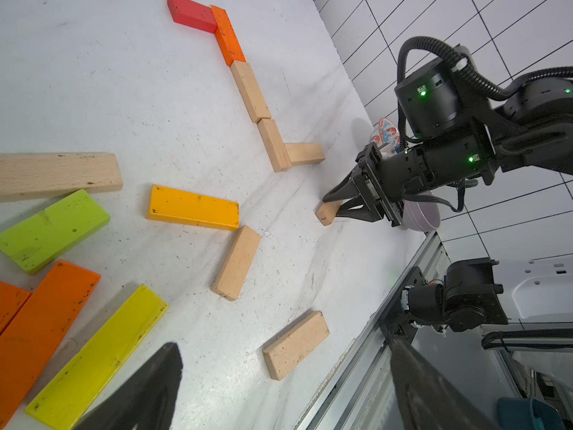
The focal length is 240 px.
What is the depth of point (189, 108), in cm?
29.6
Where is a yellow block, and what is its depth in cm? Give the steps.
Pixel: (99, 358)
Edges: (83, 346), (114, 375)
Span in the image = sqrt((114 - 83)**2 + (375 - 346)**2) = 42 px
Real span ~ 2.9 cm
Depth = focal length * real span / span in the image = 240 * 2.9 / 42 = 16.6 cm
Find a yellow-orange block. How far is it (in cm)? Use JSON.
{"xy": [194, 208], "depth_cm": 24.6}
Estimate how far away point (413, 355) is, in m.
0.084
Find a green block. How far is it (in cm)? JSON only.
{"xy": [50, 231], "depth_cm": 17.4}
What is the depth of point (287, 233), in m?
0.333
